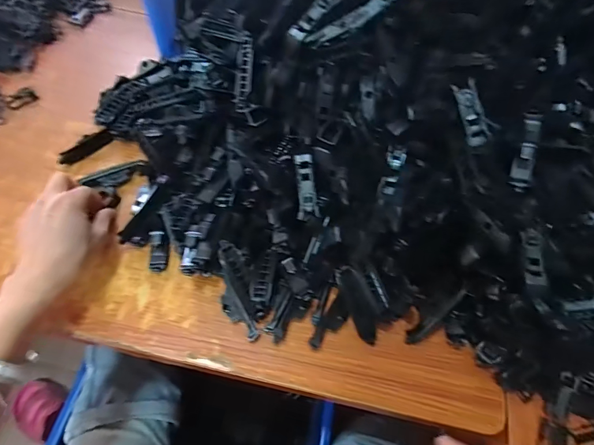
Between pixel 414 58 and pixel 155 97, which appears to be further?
pixel 155 97

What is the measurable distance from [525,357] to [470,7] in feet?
1.13

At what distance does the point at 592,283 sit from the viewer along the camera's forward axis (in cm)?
36.5

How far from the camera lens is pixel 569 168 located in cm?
38.8

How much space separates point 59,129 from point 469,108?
490mm

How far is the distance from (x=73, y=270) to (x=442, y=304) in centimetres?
34.2

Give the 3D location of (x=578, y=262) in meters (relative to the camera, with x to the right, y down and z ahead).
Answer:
(0.276, 0.039, 0.369)

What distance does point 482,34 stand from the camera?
385mm

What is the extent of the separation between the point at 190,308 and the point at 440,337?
0.813ft

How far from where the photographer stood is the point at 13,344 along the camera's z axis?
0.30 meters

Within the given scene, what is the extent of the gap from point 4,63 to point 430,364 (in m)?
0.66

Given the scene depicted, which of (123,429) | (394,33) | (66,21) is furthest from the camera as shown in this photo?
(66,21)

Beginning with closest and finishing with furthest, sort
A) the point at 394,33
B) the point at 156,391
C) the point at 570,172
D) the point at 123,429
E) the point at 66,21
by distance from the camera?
the point at 394,33, the point at 570,172, the point at 123,429, the point at 156,391, the point at 66,21

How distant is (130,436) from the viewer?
0.46 meters

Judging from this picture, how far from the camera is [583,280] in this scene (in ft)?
1.20

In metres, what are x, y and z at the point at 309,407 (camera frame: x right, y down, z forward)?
(0.024, 0.366, 0.746)

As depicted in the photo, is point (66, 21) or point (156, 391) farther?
point (66, 21)

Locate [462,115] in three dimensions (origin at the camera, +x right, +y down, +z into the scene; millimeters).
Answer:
(152, -98, 346)

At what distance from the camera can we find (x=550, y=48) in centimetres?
42.6

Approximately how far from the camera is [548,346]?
334 millimetres

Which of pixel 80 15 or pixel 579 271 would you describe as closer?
pixel 579 271

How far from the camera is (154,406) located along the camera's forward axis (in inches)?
19.26

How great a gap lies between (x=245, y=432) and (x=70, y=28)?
73.7 cm
